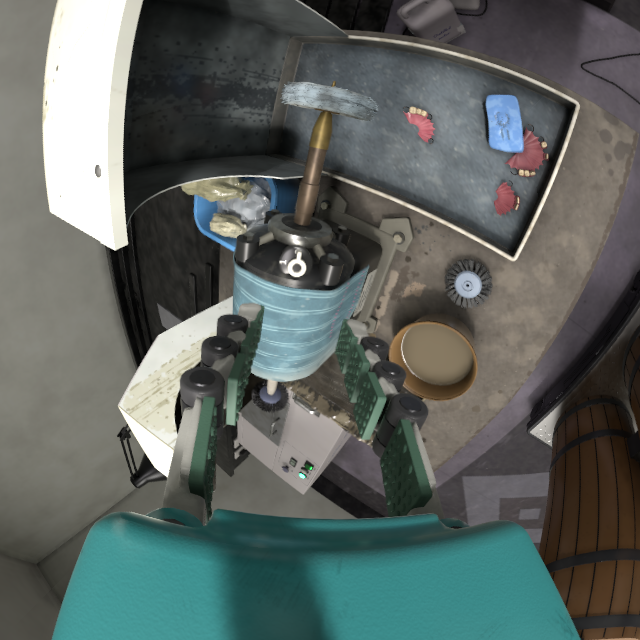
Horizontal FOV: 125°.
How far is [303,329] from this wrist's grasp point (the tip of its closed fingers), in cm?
13.1

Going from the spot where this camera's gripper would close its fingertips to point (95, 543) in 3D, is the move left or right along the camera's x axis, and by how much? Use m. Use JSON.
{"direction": "left", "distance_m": 0.022}

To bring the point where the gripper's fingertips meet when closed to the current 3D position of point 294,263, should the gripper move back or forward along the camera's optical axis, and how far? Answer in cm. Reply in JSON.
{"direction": "forward", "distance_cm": 7.1}

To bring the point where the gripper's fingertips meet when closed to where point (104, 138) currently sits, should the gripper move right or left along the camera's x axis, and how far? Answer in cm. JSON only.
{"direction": "left", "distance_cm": 8.6}

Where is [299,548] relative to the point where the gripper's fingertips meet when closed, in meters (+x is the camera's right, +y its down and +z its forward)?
(0.006, 0.021, -0.114)

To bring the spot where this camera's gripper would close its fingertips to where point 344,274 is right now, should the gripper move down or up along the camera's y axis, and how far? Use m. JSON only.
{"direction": "up", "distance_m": 0.055}

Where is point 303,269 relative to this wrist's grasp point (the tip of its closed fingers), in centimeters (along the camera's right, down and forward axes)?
(-0.3, -5.2, 7.4)

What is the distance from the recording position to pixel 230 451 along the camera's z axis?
1.262 metres

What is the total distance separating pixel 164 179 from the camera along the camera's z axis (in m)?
0.218

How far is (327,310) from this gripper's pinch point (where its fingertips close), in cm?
13.0

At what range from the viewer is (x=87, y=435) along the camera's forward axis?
1233 millimetres

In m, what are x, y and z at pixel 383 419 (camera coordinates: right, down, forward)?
(0.023, 0.036, 0.102)

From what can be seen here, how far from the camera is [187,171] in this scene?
24.8cm

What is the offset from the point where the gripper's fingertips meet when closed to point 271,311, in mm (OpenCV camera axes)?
(-34, -21, 113)

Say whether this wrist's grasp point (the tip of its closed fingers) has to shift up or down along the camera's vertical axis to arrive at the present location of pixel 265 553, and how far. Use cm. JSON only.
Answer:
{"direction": "down", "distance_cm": 2.0}

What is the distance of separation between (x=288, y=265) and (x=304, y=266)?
0.040 feet

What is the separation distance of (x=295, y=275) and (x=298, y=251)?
1.9 cm

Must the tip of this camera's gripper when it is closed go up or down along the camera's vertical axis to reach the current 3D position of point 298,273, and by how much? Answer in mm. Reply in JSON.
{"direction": "up", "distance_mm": 49}

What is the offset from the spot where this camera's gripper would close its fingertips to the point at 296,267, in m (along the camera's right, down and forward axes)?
(-0.009, -0.053, 0.074)

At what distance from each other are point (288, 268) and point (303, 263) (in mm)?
12
